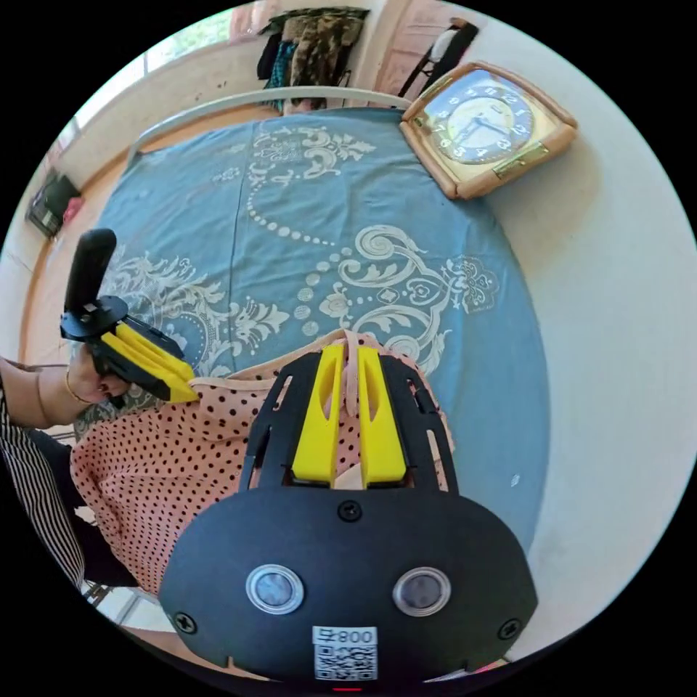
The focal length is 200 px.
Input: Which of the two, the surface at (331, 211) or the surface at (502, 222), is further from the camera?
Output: the surface at (502, 222)
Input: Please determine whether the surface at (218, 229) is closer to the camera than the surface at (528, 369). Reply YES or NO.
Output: YES
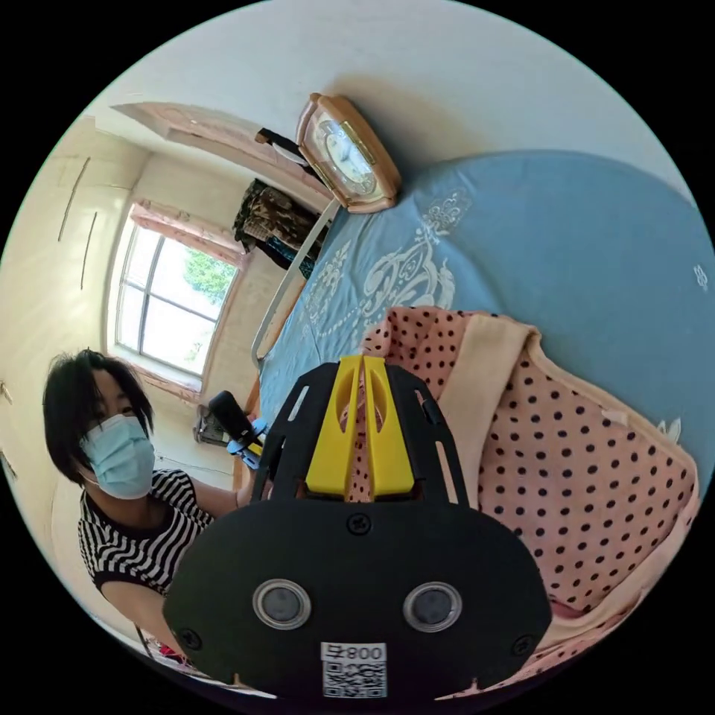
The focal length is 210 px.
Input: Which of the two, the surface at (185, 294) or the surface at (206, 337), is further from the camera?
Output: the surface at (206, 337)
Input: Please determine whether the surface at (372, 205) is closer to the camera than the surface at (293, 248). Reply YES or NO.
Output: YES
